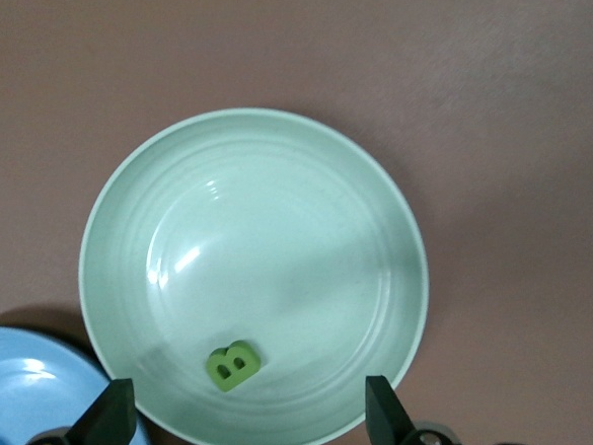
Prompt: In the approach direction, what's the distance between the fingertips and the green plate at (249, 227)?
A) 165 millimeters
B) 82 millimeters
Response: B

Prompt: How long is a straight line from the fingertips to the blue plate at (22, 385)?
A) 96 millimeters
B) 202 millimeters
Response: B

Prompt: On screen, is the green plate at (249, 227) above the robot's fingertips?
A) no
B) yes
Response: B

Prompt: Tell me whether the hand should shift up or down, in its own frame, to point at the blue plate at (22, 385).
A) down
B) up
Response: A

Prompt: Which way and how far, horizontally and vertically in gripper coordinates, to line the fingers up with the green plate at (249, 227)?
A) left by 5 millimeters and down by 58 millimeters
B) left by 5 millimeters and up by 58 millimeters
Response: B

